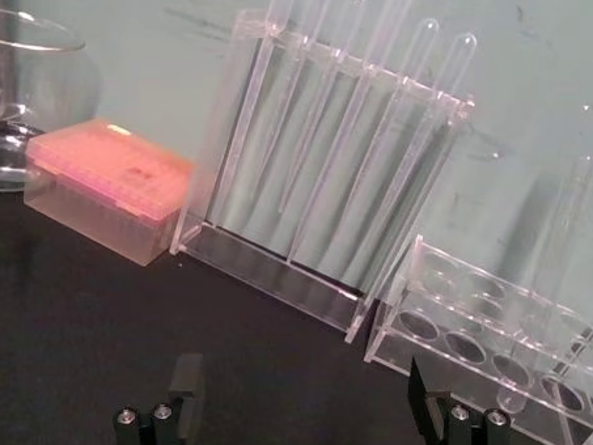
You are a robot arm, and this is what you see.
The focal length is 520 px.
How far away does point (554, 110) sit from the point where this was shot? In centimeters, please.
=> 34.7 centimeters
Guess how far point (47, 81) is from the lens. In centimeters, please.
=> 35.8 centimeters
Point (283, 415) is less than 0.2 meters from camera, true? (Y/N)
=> N
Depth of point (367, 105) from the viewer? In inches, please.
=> 14.7 inches
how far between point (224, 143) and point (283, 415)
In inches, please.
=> 8.5 inches
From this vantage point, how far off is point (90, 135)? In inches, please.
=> 15.7 inches
